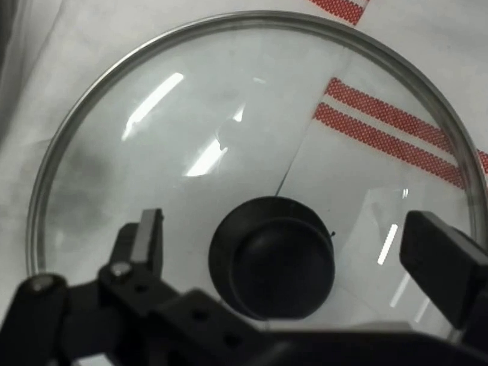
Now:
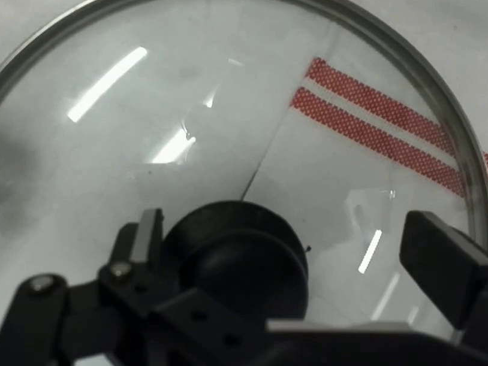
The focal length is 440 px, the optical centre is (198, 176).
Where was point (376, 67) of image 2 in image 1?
[383, 83]
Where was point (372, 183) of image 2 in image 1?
[384, 179]
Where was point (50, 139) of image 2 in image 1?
[120, 152]
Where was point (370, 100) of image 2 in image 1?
[380, 110]
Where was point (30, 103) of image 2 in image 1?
[103, 124]
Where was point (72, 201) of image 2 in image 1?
[138, 202]
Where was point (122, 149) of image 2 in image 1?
[177, 158]
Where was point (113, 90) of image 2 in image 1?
[169, 111]
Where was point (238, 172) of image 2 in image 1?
[272, 173]
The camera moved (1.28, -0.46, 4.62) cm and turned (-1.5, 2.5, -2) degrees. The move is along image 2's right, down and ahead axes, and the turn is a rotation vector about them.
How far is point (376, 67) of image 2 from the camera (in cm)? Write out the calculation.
Same point in image 1: (383, 83)
Lens distortion: small
Corrected for the turn = (383, 83) rotated by (1.5, -2.5, 2) degrees = (365, 79)
Shift in y = 79 − 67 = 12 px
Pixels from centre = 79 − 176 = -97 px
Depth = (focal length × move down − pixels from centre × move ahead) ÷ shift = (440 × (-0.46) − (-97) × 4.62) ÷ 12 = (-202.4 − (-448.14)) ÷ 12 = 245.74 ÷ 12 = 20.5 cm
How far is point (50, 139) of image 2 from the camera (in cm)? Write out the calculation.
Same point in image 1: (120, 152)
Lens distortion: small
Corrected for the turn = (120, 152) rotated by (1.5, -2.5, 2) degrees = (101, 137)
Shift in x = 101 − 50 = 51 px
Pixels from centre = 101 − 198 = -97 px
Depth = (focal length × move right − pixels from centre × move ahead) ÷ shift = (440 × 1.28 − (-97) × 4.62) ÷ 51 = (563.2 − (-448.14)) ÷ 51 = 1011.34 ÷ 51 = 19.8 cm
